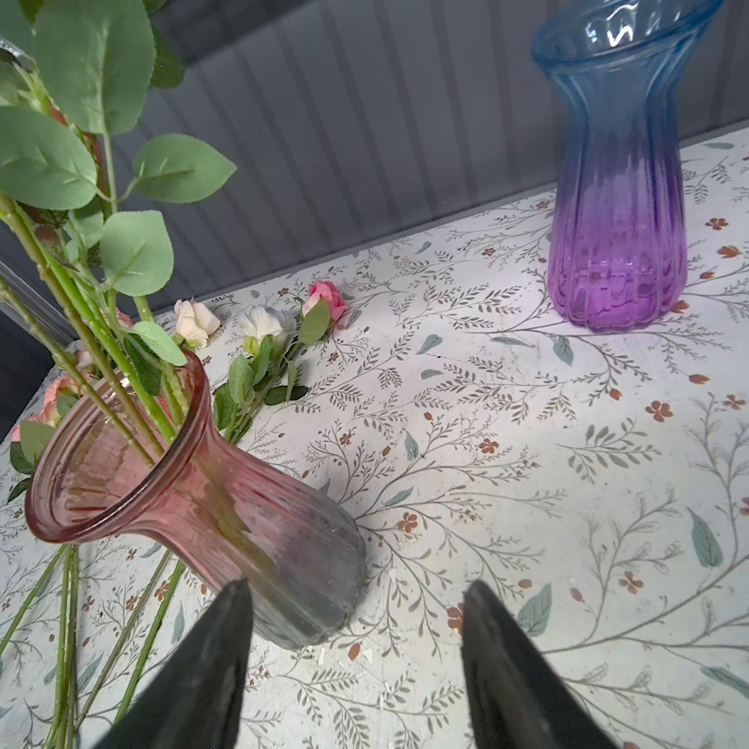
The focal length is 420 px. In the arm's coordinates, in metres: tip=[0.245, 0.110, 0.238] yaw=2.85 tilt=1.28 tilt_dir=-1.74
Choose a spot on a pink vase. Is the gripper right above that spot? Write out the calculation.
Pink vase: pixel (247, 523)
Where the gripper would land: (502, 732)
Gap right in the image ≈ -0.097 m
Gap up in the image ≈ 0.074 m
Image right, in the arm's axes = (cos(yaw), sin(yaw)) = (cos(2.85), sin(2.85)) = (-0.958, 0.287)
Image up, in the arm's axes = (-sin(yaw), cos(yaw)) = (-0.287, -0.958)
Move = gap right × image right + gap up × image up = -0.097 × (-0.958, 0.287) + 0.074 × (-0.287, -0.958) = (0.072, -0.099) m
New position = tip + move = (0.245, 0.110) + (0.072, -0.099) = (0.317, 0.011) m
Length of the move = √(0.072² + (-0.099)²) = 0.122 m
Lined up (within 0.02 m)? 0.122 ≥ 0.02, so no
